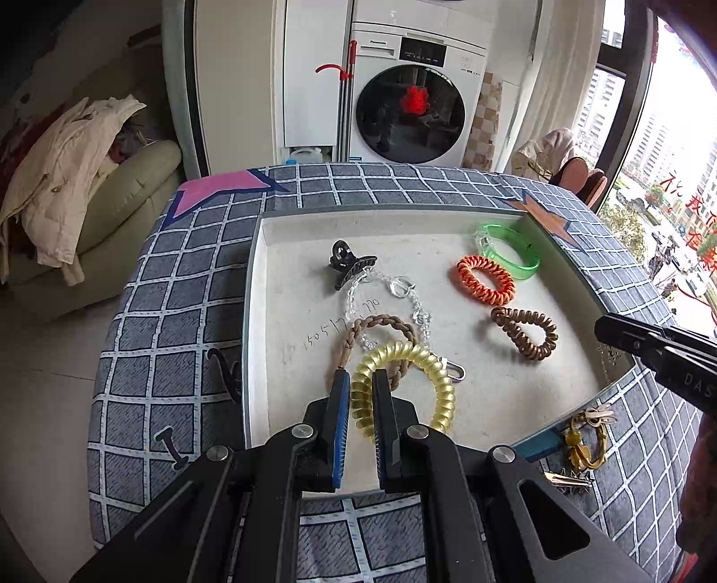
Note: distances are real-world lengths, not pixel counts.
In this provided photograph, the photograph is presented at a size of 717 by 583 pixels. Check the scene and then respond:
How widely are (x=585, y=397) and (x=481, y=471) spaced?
185 millimetres

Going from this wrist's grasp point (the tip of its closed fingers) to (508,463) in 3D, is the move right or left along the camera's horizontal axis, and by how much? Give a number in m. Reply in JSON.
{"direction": "right", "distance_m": 0.041}

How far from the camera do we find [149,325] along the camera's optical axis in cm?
18.1

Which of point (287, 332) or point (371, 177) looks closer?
point (287, 332)

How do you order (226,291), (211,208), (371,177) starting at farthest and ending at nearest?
(371,177), (211,208), (226,291)

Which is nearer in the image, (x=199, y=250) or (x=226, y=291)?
(x=226, y=291)

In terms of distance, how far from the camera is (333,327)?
19.1 cm

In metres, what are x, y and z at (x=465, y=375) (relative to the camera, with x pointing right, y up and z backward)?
(0.070, -0.047, -0.174)

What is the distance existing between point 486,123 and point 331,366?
1.47 metres

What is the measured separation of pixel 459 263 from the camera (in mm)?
228

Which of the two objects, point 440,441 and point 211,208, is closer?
point 440,441

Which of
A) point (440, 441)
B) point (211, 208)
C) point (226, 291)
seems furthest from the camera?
point (211, 208)

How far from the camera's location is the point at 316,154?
1.15 m

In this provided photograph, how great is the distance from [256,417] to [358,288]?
4.83 inches

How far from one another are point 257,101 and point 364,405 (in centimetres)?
95.1

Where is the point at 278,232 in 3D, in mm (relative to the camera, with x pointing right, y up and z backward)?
(-74, 65, -233)

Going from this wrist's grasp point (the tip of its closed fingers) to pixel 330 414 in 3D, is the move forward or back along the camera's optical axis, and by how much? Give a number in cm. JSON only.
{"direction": "back", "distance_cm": 3.8}

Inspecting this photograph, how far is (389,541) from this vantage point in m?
0.11

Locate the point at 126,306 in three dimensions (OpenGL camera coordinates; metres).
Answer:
(-0.215, 0.000, -0.186)

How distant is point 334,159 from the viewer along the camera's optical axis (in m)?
1.09

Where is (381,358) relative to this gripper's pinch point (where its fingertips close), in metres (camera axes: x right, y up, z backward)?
(0.010, 0.009, -0.004)

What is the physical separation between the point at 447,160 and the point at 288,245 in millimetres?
1262

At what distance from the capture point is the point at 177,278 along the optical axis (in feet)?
0.71

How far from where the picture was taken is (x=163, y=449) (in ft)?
0.41

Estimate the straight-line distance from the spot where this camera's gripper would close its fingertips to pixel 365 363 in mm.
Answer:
8

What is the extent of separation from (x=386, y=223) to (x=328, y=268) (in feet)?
0.24

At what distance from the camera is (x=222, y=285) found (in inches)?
8.32
